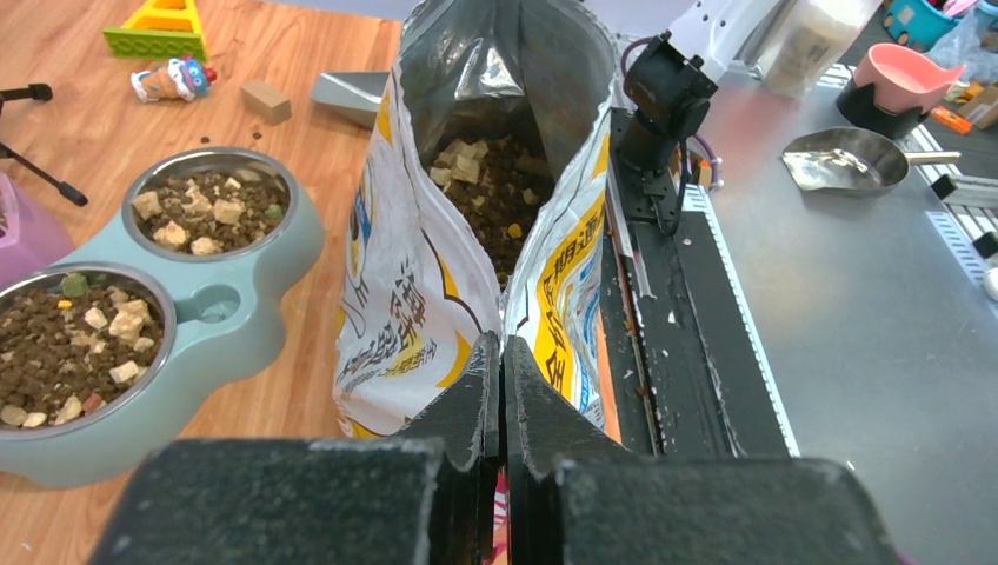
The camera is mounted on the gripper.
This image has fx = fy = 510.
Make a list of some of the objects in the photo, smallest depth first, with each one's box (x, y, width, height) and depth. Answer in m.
pink plastic container: [0, 173, 74, 114], 0.374 m
light blue double bowl: [0, 147, 325, 340], 0.383 m
black tripod: [0, 84, 88, 123], 0.515 m
small colorful toy: [131, 56, 86, 46], 0.538 m
brown wooden block: [241, 80, 51, 45], 0.550 m
yellow green plastic toy: [104, 0, 103, 62], 0.611 m
metal scoop: [783, 127, 177, 68], 0.719 m
clear plastic bag: [758, 0, 122, 99], 0.722 m
pink plastic container: [853, 42, 112, 72], 0.754 m

